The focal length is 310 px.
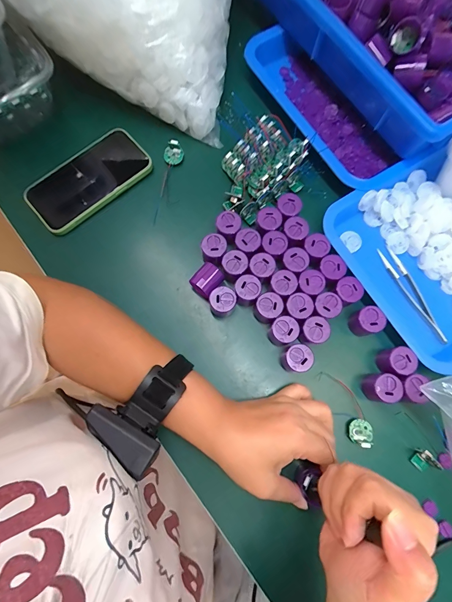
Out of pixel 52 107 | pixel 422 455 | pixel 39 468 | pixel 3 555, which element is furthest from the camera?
pixel 52 107

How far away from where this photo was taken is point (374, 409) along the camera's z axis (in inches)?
13.24

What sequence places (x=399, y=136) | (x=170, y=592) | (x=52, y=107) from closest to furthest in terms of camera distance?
1. (x=170, y=592)
2. (x=399, y=136)
3. (x=52, y=107)

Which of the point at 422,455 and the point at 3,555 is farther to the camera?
the point at 422,455

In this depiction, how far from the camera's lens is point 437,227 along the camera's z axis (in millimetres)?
360

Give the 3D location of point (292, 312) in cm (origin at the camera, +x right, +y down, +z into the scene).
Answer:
(7.0, 1.2, 32.6)

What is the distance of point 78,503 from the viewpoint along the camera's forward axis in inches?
7.83

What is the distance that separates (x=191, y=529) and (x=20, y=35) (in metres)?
0.61

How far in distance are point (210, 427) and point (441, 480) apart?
0.800 ft

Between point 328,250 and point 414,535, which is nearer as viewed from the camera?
point 414,535

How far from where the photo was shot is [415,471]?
319mm

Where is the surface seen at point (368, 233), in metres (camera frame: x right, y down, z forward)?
(0.175, -0.083, 0.380)

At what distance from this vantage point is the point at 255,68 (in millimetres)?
422

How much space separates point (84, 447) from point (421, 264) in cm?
39.1

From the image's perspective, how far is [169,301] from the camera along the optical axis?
1.176 ft

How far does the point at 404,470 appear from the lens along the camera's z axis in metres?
0.32

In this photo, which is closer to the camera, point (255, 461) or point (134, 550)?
point (134, 550)

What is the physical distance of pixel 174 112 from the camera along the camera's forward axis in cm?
38.4

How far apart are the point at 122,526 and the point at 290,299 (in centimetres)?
24.1

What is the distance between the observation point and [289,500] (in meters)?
0.28

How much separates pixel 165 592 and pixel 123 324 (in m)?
0.20

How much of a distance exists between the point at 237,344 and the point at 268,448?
119 millimetres

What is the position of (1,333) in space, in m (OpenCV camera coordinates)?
(-0.167, 0.024, 0.229)
